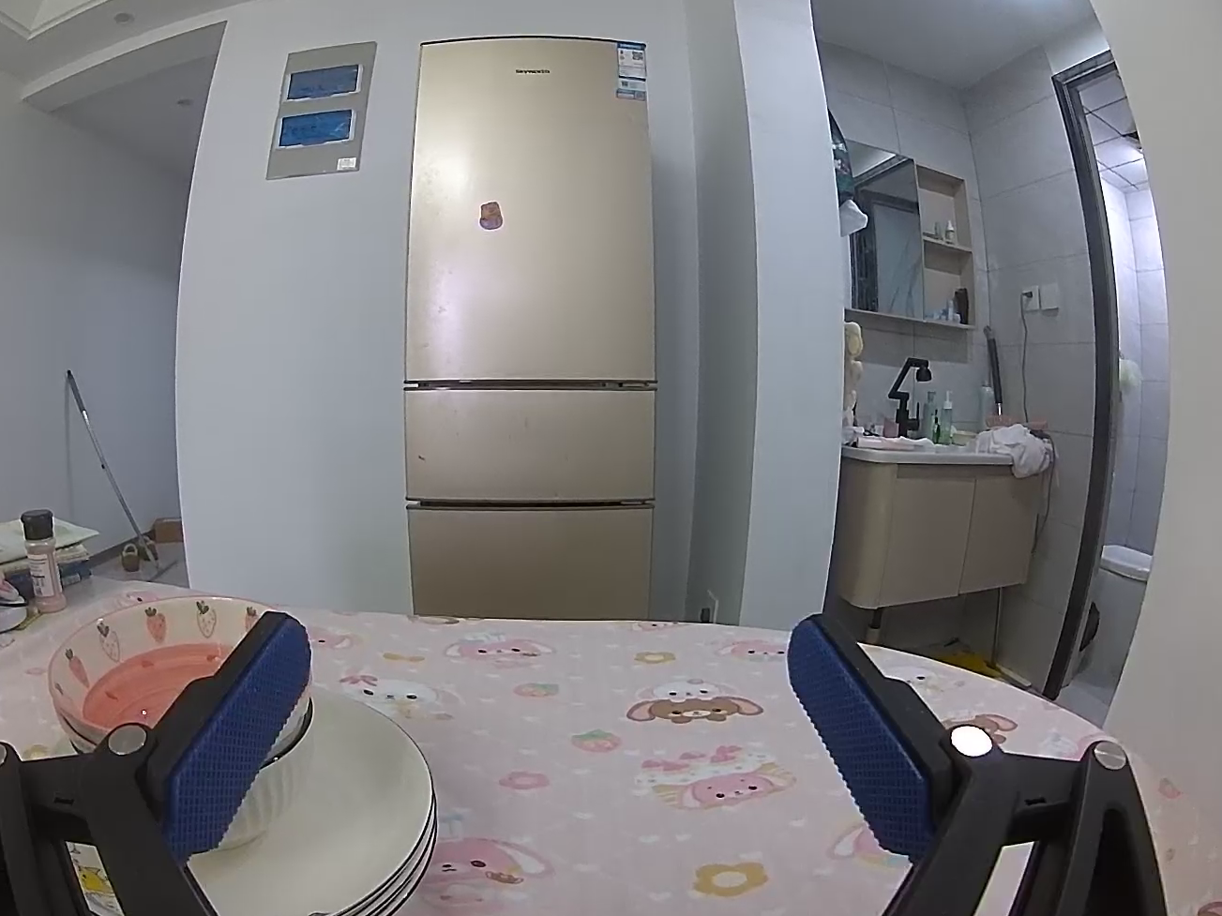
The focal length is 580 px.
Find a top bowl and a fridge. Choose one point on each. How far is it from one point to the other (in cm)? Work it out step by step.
Top bowl: at (127, 665), depth: about 20.7 cm
Fridge: at (528, 258), depth: about 111.8 cm
Offset in the image plane: about 51.3 cm
Depth offset = 111.8 - 20.7 = 91.1 cm
Total distance = sqrt(offset in the image plane^2 + depth offset^2) = sqrt(51.3^2 + 91.1^2) = 104.6 cm
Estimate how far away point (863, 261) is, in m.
1.630
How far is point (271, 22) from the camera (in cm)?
146.3
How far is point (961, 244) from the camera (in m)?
1.616
